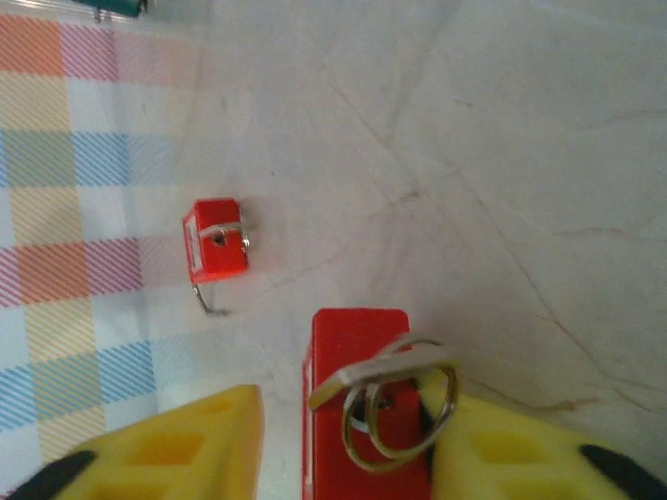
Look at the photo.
I need to know which of the point at <271, 419> and the padlock at pixel <344, 333> is farther from the camera.
A. the point at <271, 419>
B. the padlock at pixel <344, 333>
A.
Camera-to-point at <583, 334> range?
A. 0.069 meters
B. 0.015 meters
C. 0.032 meters
D. 0.007 meters
A.
Need depth of the point at <321, 154> from the camera.
A. 0.135 meters
B. 0.205 meters
A.
